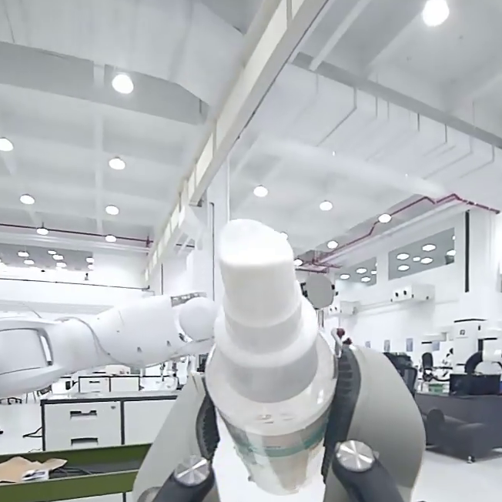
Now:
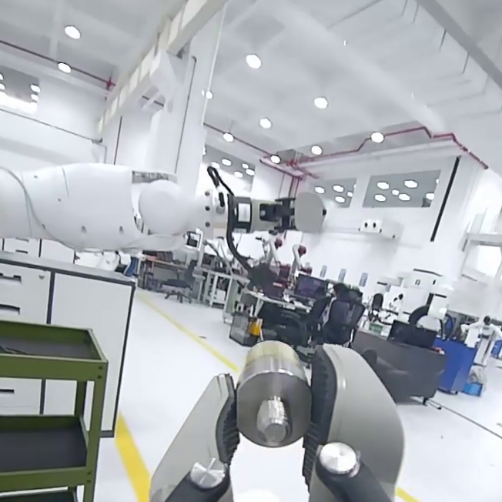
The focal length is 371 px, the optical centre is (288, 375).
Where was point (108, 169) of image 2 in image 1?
[152, 300]
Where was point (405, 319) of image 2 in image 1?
[461, 370]
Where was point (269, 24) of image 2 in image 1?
[266, 159]
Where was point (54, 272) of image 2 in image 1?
[123, 401]
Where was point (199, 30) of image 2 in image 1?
[211, 181]
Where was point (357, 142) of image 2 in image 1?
[368, 228]
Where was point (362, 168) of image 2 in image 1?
[378, 247]
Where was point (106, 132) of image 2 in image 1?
[152, 279]
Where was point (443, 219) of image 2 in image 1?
[471, 268]
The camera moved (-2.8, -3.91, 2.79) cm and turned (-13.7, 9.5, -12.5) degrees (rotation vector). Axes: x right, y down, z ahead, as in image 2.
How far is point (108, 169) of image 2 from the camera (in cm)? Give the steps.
Match in image 1: (152, 300)
Lens distortion: too large to triangulate
Depth: about 48.4 cm
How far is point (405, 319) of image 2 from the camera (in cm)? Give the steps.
Match in image 1: (461, 370)
Lens distortion: small
Without the rotation = (461, 370) rotated by (13.7, -9.5, 12.5) degrees = (400, 313)
Parallax in y = 313 - 319 = -6 px, too small to triangulate
Depth: about 379.8 cm
